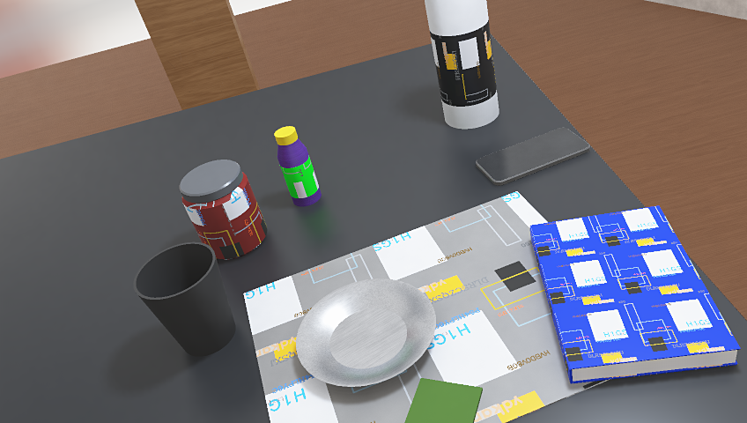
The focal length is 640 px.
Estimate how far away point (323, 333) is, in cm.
70.3
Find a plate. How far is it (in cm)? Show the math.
Location: (366, 332)
Endpoints: (302, 364), (429, 300)
Apparent span = √((429 - 302)² + (364 - 300)²) = 142 px
Actual span ≈ 15.2 cm
Distance from the camera = focal length · actual span / apparent span = 640 · 15.2 / 142 = 68.5 cm
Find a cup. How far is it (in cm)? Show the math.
Location: (191, 307)
Endpoints: (159, 253), (231, 338)
Apparent span = √((231 - 159)² + (338 - 253)²) = 111 px
Actual span ≈ 12.8 cm
Distance from the camera = focal length · actual span / apparent span = 640 · 12.8 / 111 = 73.8 cm
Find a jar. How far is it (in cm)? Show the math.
Location: (223, 208)
Endpoints: (202, 165), (245, 254)
Apparent span = √((245 - 202)² + (254 - 165)²) = 99 px
Actual span ≈ 13.1 cm
Distance from the camera = focal length · actual span / apparent span = 640 · 13.1 / 99 = 84.7 cm
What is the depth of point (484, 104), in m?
0.986
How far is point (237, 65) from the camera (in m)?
2.726
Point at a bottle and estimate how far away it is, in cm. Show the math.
Location: (297, 167)
Endpoints: (283, 127), (309, 205)
Apparent span = √((309 - 283)² + (205 - 127)²) = 82 px
Actual span ≈ 11.9 cm
Distance from the camera = focal length · actual span / apparent span = 640 · 11.9 / 82 = 92.9 cm
